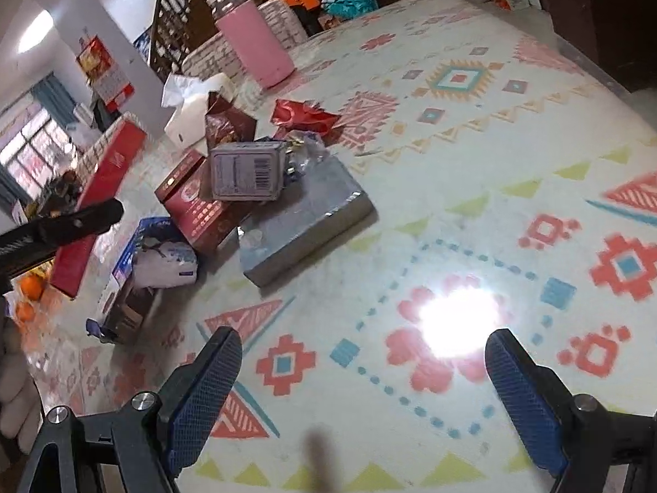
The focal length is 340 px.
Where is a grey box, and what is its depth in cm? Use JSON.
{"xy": [314, 208], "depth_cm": 19.9}
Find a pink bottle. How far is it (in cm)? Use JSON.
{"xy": [238, 16], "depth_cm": 39.7}
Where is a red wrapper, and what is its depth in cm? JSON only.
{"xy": [290, 114], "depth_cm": 31.1}
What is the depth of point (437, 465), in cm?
10.2
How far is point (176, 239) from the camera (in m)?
0.24
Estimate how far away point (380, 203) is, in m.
0.20
